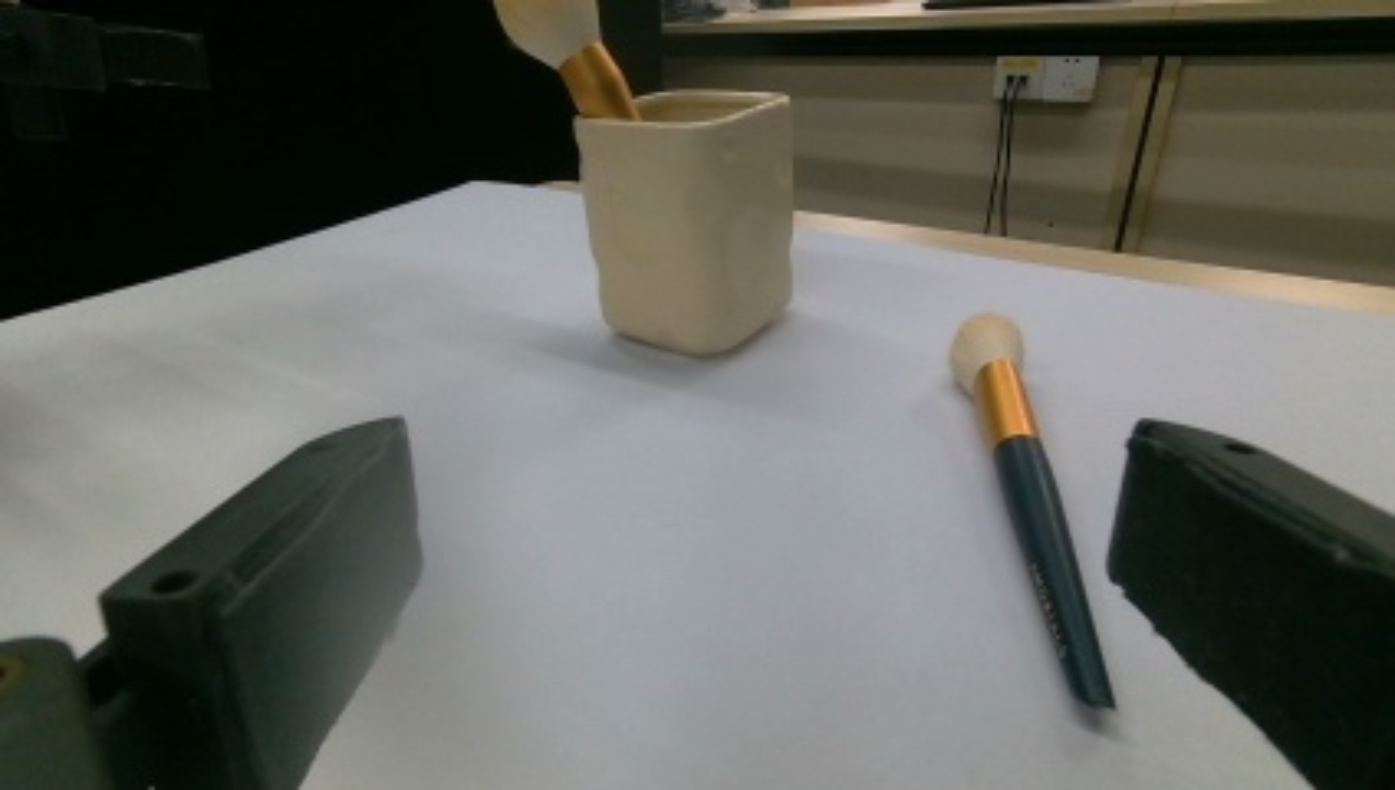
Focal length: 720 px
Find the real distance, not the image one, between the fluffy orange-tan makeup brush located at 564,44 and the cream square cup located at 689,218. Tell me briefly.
3.6 inches
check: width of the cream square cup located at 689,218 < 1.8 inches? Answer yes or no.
no
